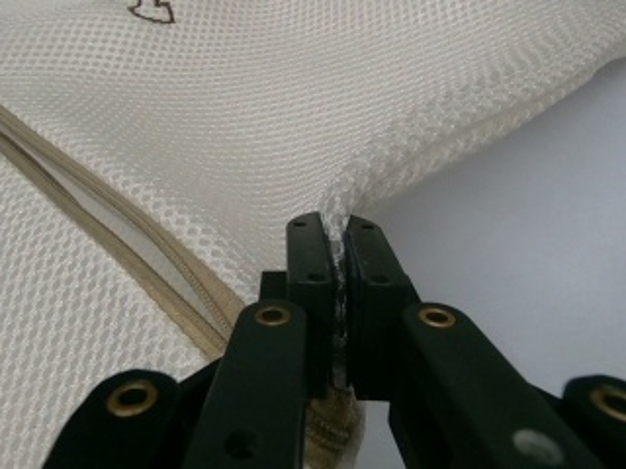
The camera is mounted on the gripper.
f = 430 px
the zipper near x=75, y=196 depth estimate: 158mm.
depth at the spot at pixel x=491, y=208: 173mm.
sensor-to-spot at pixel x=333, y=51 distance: 210mm.
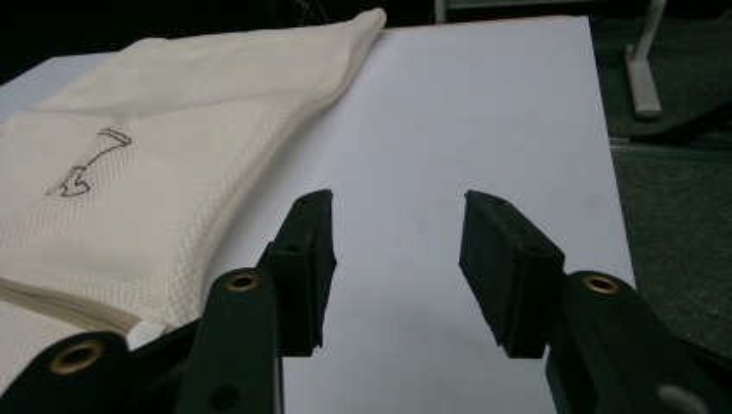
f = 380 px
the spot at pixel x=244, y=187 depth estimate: 246mm.
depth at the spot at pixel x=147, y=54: 485mm.
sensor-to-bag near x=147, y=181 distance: 291mm.
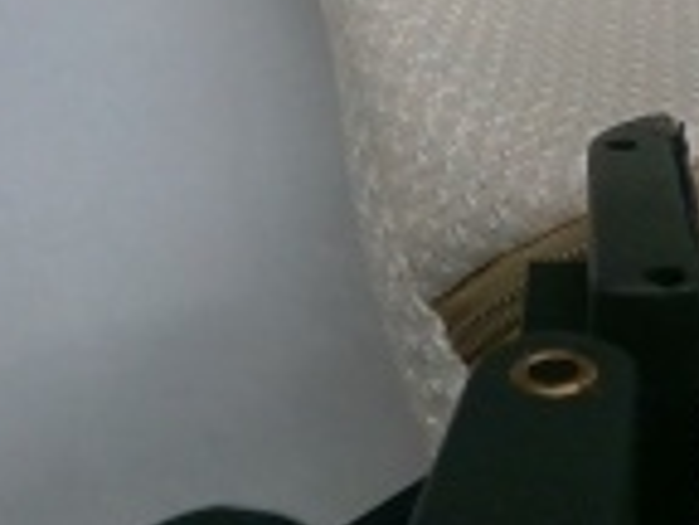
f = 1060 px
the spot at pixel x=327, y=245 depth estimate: 173mm.
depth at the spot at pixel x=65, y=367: 158mm.
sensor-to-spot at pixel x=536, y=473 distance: 65mm.
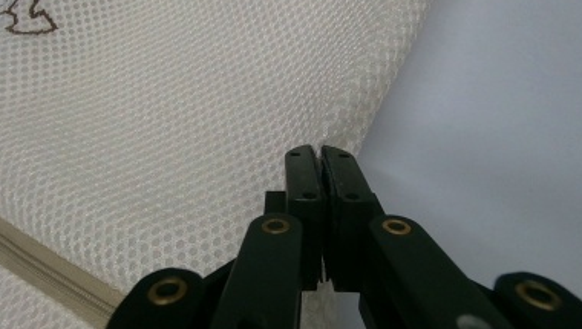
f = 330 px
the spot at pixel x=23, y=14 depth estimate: 183mm.
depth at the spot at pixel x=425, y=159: 130mm.
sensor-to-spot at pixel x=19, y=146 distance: 152mm.
